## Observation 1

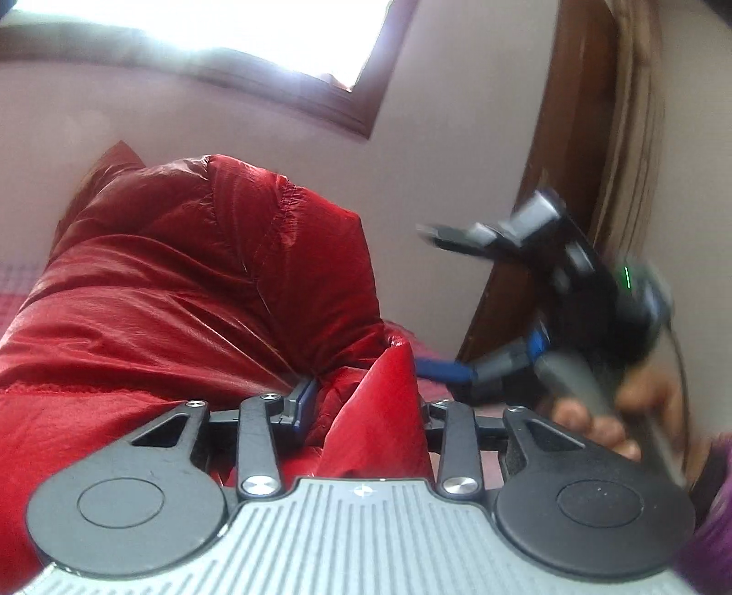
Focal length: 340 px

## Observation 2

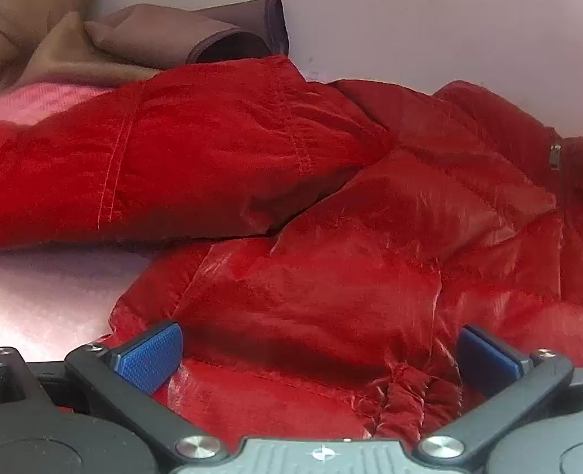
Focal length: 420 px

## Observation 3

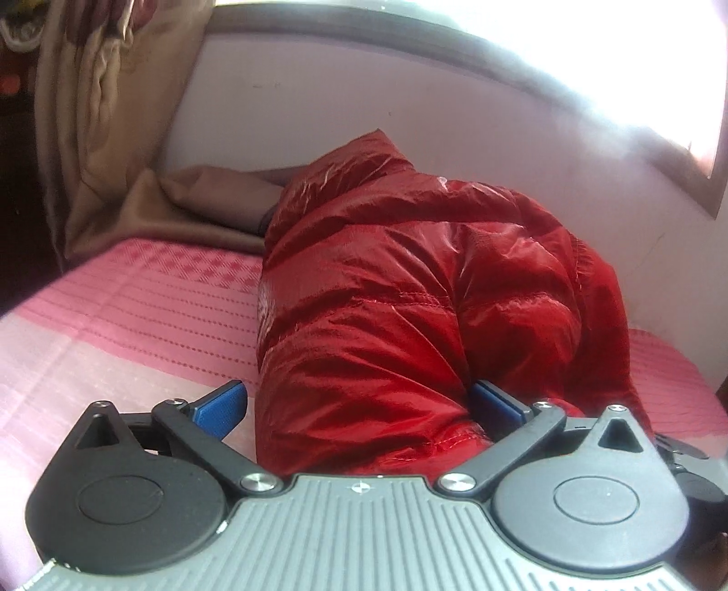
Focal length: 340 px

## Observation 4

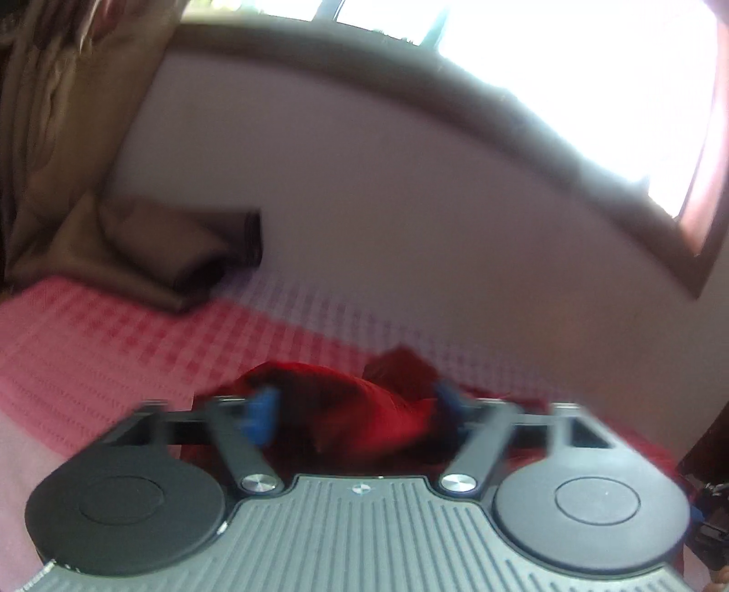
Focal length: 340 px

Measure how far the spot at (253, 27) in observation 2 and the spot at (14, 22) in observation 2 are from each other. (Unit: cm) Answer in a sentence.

My estimate is 36.9 centimetres.

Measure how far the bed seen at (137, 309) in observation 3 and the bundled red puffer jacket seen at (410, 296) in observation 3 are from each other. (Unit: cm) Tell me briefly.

31.7 centimetres

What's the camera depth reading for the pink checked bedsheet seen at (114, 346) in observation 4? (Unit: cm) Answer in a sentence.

It's roughly 27.4 centimetres from the lens.

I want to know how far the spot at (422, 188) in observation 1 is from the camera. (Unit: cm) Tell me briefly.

Estimated at 61.7 centimetres.

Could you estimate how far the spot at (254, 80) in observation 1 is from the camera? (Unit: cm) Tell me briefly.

Estimated at 41.0 centimetres.

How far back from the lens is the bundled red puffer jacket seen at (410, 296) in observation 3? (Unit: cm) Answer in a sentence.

The bundled red puffer jacket seen at (410, 296) in observation 3 sits about 16.3 centimetres away.

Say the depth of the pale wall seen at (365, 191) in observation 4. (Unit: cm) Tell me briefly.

46.3 centimetres from the camera.

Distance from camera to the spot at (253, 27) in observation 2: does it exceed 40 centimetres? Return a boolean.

True

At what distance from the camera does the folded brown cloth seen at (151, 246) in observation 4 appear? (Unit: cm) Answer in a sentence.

That's 35.8 centimetres.

